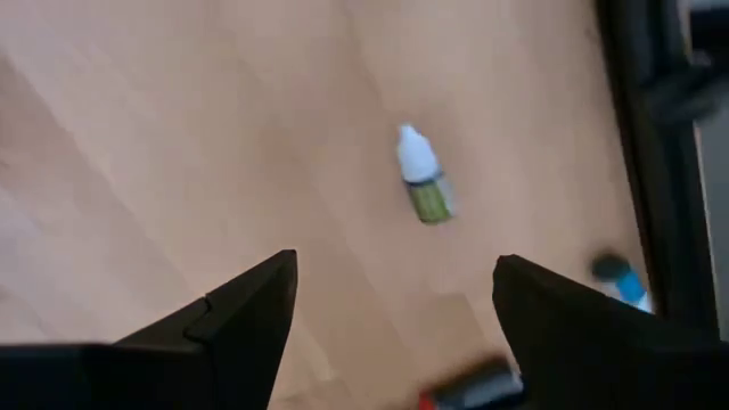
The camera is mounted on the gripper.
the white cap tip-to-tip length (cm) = 2.6
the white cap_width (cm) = 1.5
